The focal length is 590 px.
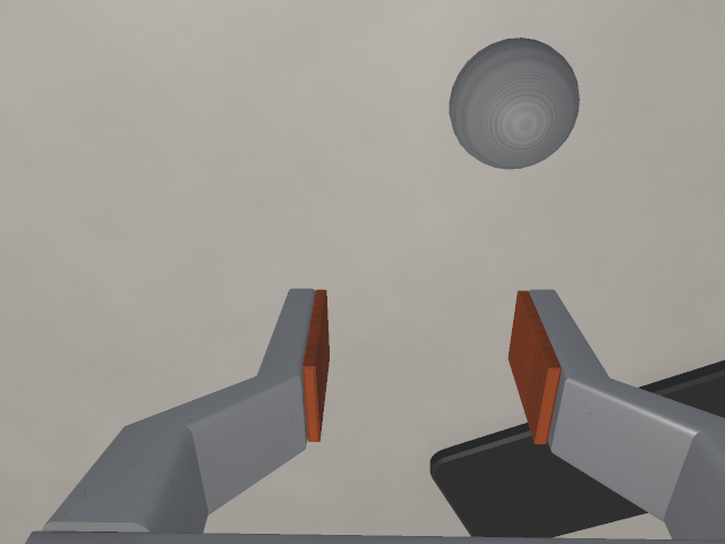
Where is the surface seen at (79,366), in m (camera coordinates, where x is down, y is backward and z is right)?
(0.042, -0.262, -0.126)

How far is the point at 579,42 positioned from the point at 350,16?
0.072 m

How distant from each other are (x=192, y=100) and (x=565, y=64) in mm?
119

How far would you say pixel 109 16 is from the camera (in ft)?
0.606

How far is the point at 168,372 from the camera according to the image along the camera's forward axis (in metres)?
0.261

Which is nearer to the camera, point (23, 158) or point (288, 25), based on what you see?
point (288, 25)

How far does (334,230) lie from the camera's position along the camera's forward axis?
0.221 metres

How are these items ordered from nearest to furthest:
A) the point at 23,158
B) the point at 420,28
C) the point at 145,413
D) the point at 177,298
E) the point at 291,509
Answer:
the point at 420,28 → the point at 23,158 → the point at 177,298 → the point at 145,413 → the point at 291,509

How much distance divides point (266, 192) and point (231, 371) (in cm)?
8.9

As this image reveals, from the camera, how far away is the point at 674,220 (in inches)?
8.38

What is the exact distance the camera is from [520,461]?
0.885 ft

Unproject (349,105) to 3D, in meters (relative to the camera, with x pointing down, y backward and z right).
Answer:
(-0.056, -0.196, -0.004)

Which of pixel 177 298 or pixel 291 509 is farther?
pixel 291 509

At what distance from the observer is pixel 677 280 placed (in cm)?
22.6

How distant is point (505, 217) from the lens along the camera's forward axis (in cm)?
21.5

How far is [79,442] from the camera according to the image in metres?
0.287

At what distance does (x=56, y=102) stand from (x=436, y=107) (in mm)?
129
